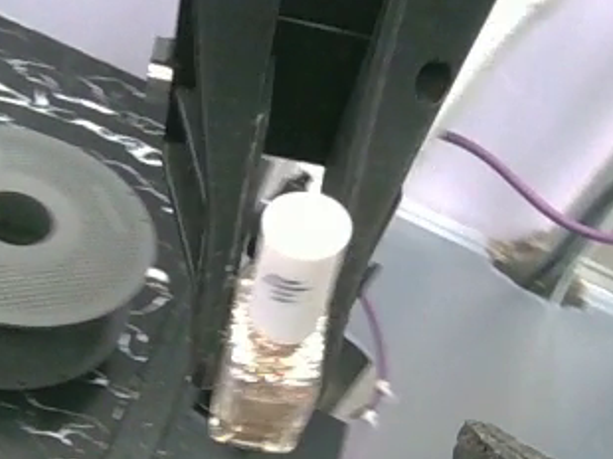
> To move the grey filament spool at (6, 256) onto the spot of the small bottle at (269, 382) by the shortest path, which way does it go in the image, right or left?
A) right
B) left
A
> Which direction of camera yaw, right or left, would bring the grey filament spool at (6, 256) closer to the middle of the image?
A) right
B) left
B
> Cutting a taut straight cable from the camera to each object, which object, the grey filament spool at (6, 256) or the small bottle at (269, 382), gets the shorter cable?
A) the small bottle
B) the grey filament spool
A
> Along a one-metre shelf, which could you line up more of, end to end: the grey filament spool at (6, 256) or the small bottle at (269, 382)?
A) the grey filament spool
B) the small bottle
B
> Viewed upside down, would the grey filament spool at (6, 256) look higher in the photo than the small bottle at (269, 382)?
A) yes
B) no
B
> If the photo is rotated 90 degrees clockwise, which ends up farther right: the grey filament spool at (6, 256) or the small bottle at (269, 382)?
A) the grey filament spool
B) the small bottle
A
